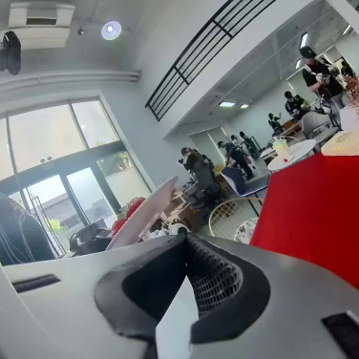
Q1. Please tell me the depth of the spot at (218,132) as seen from the camera.
A) 36.9 feet
B) 17.8 feet
C) 8.6 feet
D) 4.2 feet
A1. B)

Q2. Please tell me the depth of the spot at (197,81) as seen from the camera.
A) 5.5 feet
B) 9.3 feet
C) 3.2 feet
A2. B)

Q3. Please tell me the depth of the spot at (185,75) as seen from the camera.
A) 71.0 feet
B) 19.3 feet
C) 37.0 feet
D) 10.0 feet
A3. D)

Q4. Please tell me the depth of the spot at (271,242) as seen from the camera.
A) 1.1 feet
B) 0.7 feet
A4. A)

Q5. Please tell me the depth of the spot at (138,121) as seen from the camera.
A) 7.3 feet
B) 35.5 feet
C) 21.0 feet
D) 12.4 feet
A5. D)

Q6. Please tell me the depth of the spot at (161,220) as seen from the camera.
A) 9.9 feet
B) 14.7 feet
A6. A)

